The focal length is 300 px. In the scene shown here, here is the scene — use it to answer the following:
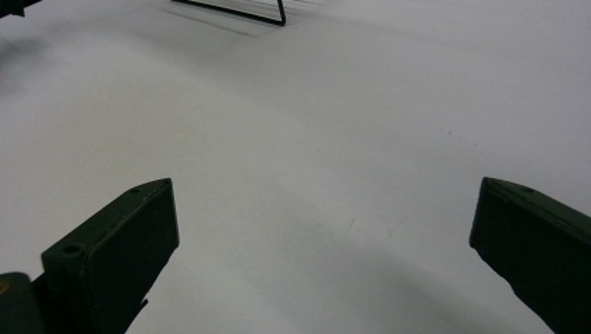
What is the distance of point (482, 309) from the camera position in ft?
0.387

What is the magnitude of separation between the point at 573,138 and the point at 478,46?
9.8 centimetres

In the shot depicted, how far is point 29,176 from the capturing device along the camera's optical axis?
216 mm

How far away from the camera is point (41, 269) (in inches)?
6.42

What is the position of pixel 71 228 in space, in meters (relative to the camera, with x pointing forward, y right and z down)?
(0.177, -0.132, 0.037)

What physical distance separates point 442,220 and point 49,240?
0.217 metres

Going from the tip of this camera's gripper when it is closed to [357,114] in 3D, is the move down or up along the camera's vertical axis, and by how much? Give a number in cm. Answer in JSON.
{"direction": "up", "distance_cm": 4.1}

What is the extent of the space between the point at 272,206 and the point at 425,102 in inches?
4.72

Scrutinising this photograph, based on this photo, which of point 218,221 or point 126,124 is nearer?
point 218,221

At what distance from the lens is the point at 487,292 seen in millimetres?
121

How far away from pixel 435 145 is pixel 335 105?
0.231 feet

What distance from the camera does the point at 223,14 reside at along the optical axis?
13.11 inches

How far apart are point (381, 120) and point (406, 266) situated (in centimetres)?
9.4

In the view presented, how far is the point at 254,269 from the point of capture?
144 mm

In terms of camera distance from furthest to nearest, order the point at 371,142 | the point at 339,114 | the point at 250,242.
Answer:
the point at 339,114
the point at 371,142
the point at 250,242

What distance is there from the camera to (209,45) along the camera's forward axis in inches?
11.57

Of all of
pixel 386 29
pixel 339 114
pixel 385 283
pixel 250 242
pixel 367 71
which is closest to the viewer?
pixel 385 283

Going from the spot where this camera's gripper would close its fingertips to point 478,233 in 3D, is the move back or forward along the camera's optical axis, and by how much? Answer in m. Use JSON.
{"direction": "back", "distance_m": 0.024}

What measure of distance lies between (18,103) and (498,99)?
401 mm

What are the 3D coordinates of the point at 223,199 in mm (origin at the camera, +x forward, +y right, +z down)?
(173, -41, 19)

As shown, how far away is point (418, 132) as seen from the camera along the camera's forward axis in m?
0.180

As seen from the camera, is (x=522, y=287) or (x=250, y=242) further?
(x=250, y=242)

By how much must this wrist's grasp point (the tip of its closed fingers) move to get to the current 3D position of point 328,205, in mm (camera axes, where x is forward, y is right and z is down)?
(47, 9, 14)

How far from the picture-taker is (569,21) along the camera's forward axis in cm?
22.3

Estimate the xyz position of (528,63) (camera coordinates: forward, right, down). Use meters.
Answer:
(0.202, 0.157, -0.070)

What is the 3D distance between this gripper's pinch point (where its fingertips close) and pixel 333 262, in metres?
0.047

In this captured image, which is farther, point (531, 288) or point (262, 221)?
point (262, 221)
